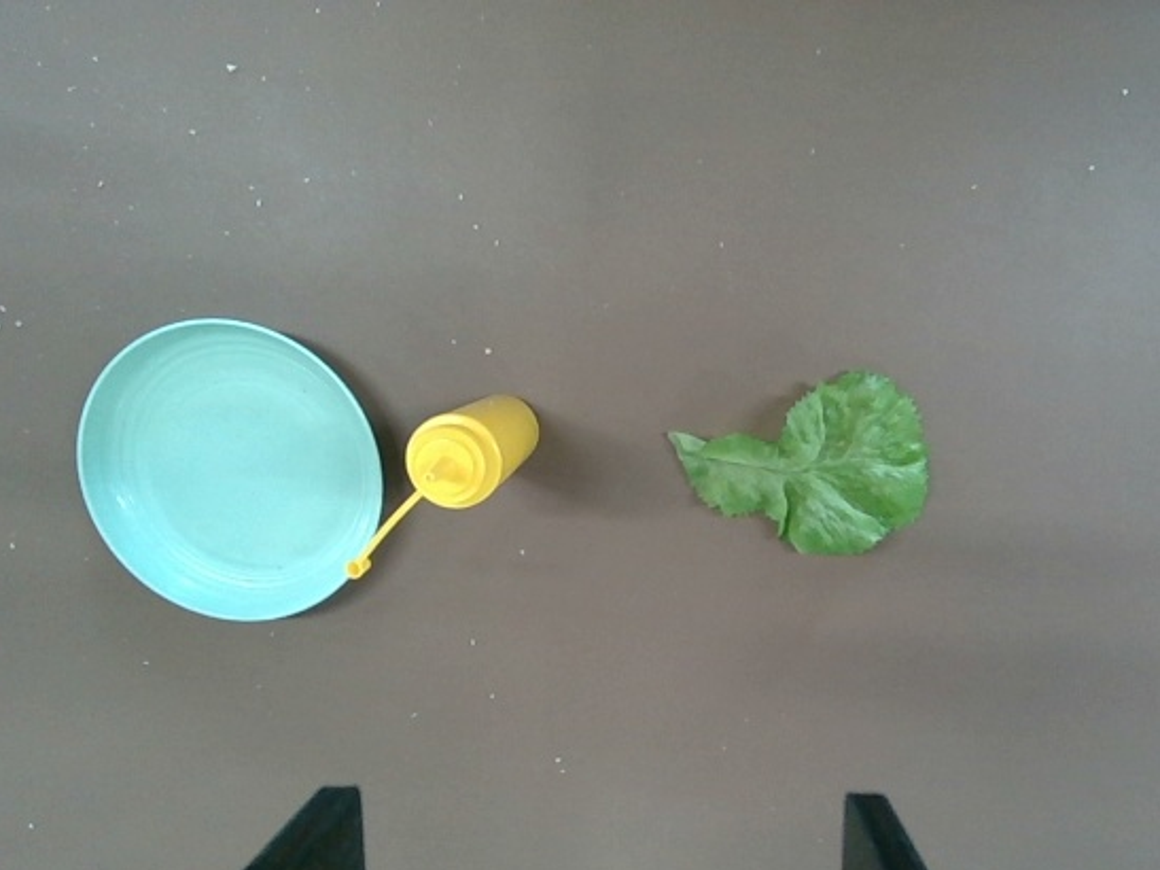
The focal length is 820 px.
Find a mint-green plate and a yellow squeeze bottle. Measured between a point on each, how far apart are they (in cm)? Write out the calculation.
Mint-green plate: pixel (227, 457), depth ≈ 54.4 cm
Yellow squeeze bottle: pixel (463, 450), depth ≈ 39.4 cm
Gap in the image plane ≈ 19.5 cm
Depth gap = 54.4 - 39.4 = 15.0 cm
Distance = sqrt(gap in the image plane^2 + depth gap^2) = sqrt(19.5^2 + 15.0^2) = 24.6 cm
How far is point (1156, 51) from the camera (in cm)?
48.6
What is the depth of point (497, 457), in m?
0.41
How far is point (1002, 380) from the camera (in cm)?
53.1
